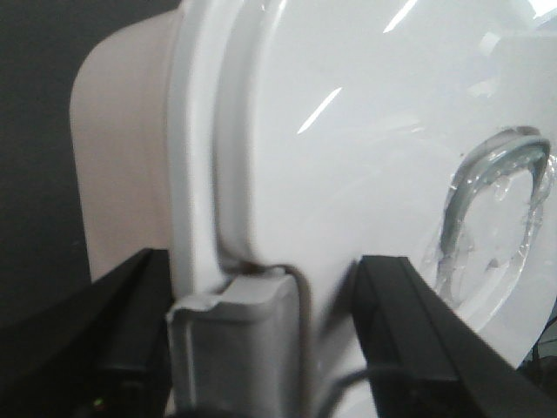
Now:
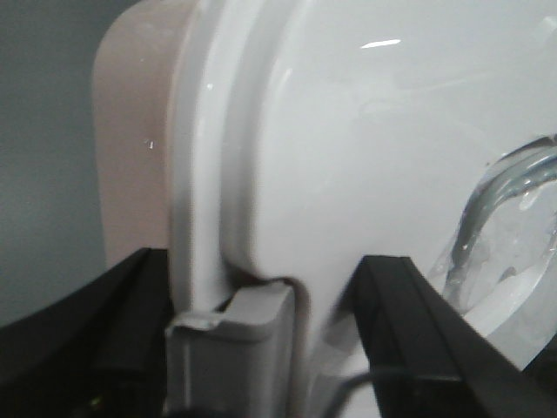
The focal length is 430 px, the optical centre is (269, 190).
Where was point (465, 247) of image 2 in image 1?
[451, 237]
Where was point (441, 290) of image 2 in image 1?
[434, 283]
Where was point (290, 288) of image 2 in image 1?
[290, 277]
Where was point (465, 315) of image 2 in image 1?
[457, 307]
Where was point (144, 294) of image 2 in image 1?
[148, 293]
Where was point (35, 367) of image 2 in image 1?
on the gripper
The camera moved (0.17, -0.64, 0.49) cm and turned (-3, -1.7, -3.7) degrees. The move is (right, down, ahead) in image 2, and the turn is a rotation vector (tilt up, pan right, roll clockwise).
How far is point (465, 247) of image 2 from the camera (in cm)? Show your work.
In image 1: (451, 237)
Lens distortion: small
With the camera's turn undone = (451, 237) rotated by (3, 1.7, 3.7) degrees = (463, 227)
Shift in y = 227 - 247 = -20 px
Pixels from centre = 227 - 190 = 37 px
Depth = (focal length * move down - pixels from centre * move ahead) / shift = (430 * (-0.64) - 37 * 0.49) / (-20) = (-275.2 - 18.13) / (-20) = -293.33 / (-20) = 14.7 cm
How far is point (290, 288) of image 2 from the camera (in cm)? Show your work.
In image 1: (290, 277)
Lens distortion: small
With the camera's turn undone = (290, 277) rotated by (3, 1.7, 3.7) degrees = (298, 255)
Shift in y = 255 - 288 = -33 px
Pixels from centre = 255 - 190 = 65 px
Depth = (focal length * move down - pixels from centre * move ahead) / shift = (430 * (-0.64) - 65 * 0.49) / (-33) = (-275.2 - 31.85) / (-33) = -307.05 / (-33) = 9.3 cm
